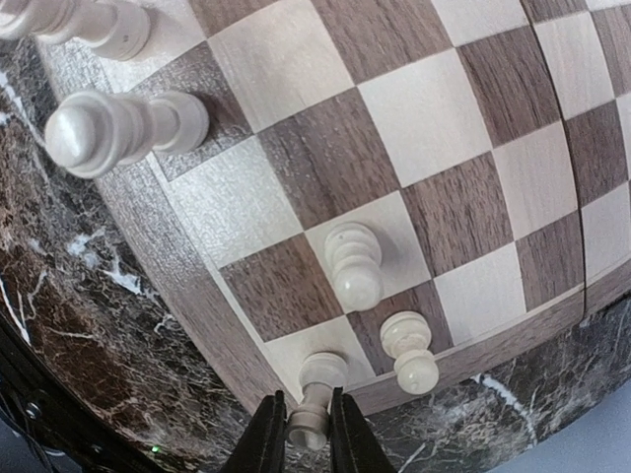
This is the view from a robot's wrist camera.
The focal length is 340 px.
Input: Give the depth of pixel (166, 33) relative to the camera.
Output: 7.8 centimetres
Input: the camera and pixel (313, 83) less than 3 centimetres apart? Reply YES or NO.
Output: NO
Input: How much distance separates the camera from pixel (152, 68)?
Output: 8.2 centimetres
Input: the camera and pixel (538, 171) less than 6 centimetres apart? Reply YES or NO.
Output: NO
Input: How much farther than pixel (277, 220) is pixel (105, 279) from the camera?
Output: 4.0 centimetres
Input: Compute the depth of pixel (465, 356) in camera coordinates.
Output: 11.0 centimetres
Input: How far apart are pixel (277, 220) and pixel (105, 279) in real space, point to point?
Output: 9.6 centimetres
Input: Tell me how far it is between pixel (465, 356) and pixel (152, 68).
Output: 14.1 centimetres
